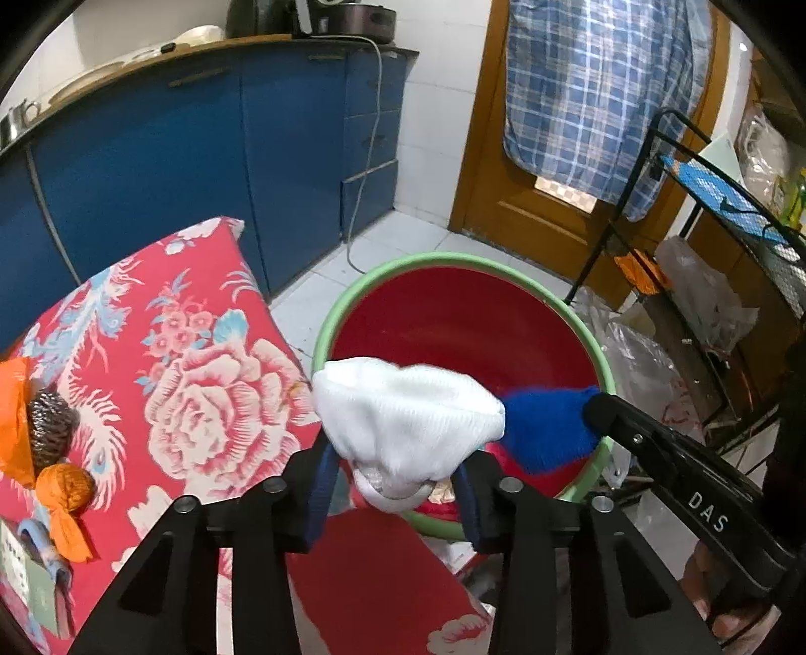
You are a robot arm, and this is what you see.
the blue cloth @ (575, 126) z distance from camera: 74.4 cm
depth of the white knitted cloth @ (404, 428): 8.8 cm
true width of the white knitted cloth @ (404, 428): 4.4 cm
